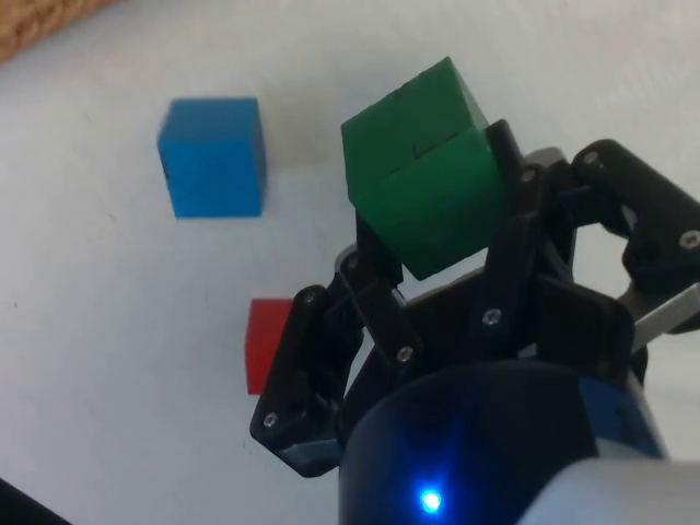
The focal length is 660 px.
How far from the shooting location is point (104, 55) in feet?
1.208

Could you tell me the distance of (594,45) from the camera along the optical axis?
0.370m

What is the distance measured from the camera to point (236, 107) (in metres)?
0.375

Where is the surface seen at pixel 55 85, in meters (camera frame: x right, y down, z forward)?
(-0.168, -0.106, 0.379)

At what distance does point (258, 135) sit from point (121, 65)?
0.083 metres

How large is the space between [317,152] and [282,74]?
0.052m

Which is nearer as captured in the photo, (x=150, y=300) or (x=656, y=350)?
(x=150, y=300)

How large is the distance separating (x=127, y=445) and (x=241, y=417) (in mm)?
109

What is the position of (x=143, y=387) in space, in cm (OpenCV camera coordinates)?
(-16.8, 9.2, 53.9)

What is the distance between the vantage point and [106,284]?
47.1 cm

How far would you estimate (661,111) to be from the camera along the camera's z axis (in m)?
0.395

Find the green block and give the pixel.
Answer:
(424, 170)

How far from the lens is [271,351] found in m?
0.443

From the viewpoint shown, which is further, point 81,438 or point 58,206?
point 81,438

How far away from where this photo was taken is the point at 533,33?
1.197 ft

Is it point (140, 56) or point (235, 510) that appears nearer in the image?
point (140, 56)

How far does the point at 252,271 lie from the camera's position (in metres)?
0.466

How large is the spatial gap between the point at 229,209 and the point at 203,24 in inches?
3.89
